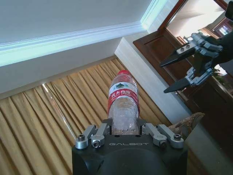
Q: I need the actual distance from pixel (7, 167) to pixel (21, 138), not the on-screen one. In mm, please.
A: approximately 339 millimetres
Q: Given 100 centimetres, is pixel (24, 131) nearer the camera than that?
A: nope
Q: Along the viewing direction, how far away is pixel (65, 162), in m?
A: approximately 1.963 metres
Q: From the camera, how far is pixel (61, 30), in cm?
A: approximately 192.2 centimetres
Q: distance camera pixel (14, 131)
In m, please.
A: approximately 1.912 metres
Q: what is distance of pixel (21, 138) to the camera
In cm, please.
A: approximately 190.2 centimetres
